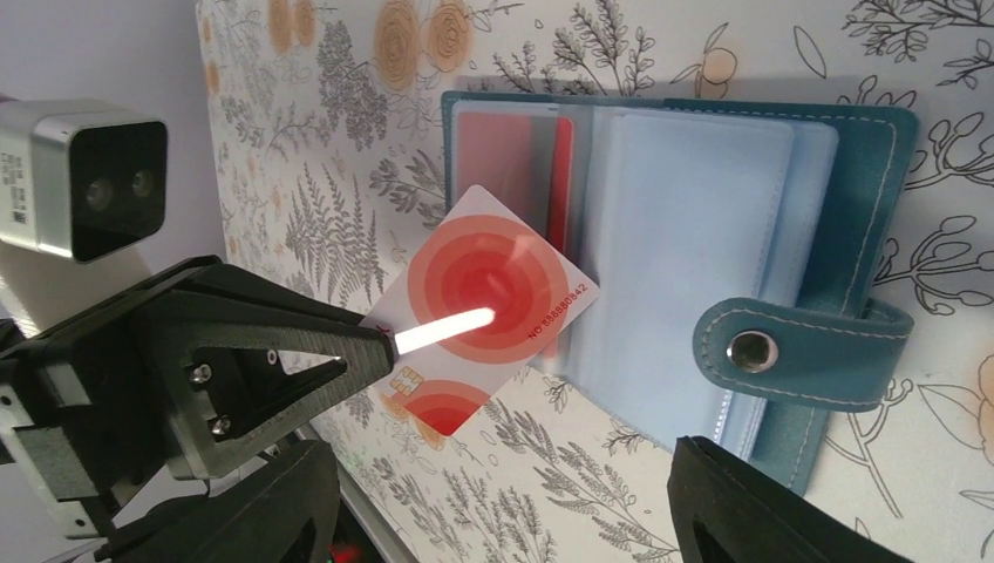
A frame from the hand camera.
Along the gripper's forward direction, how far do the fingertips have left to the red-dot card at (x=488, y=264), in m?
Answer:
About 0.075 m, forward only.
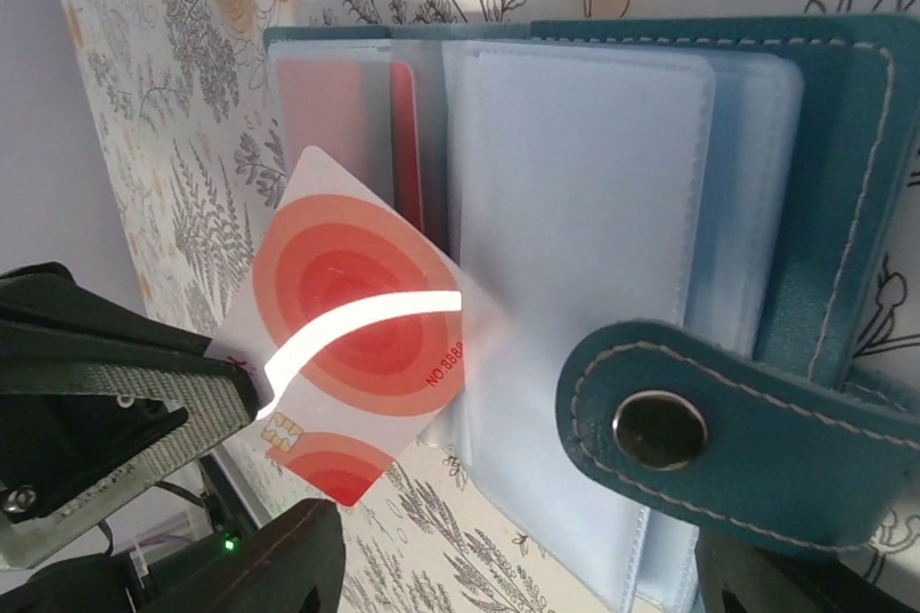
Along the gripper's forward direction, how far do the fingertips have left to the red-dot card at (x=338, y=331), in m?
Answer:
About 0.043 m, forward only.
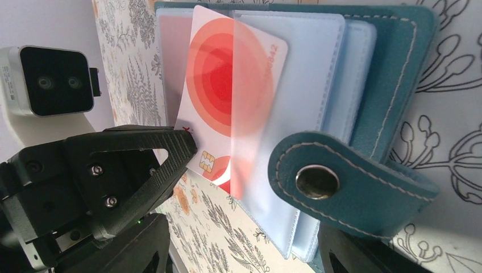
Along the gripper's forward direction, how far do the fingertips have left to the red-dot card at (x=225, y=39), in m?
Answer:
About 0.038 m, forward only.
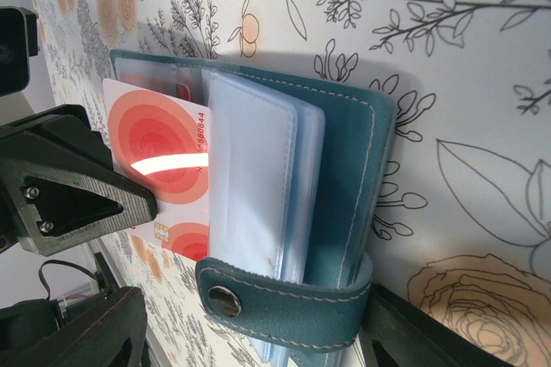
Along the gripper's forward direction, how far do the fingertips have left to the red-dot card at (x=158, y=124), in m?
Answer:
About 0.062 m, forward only.
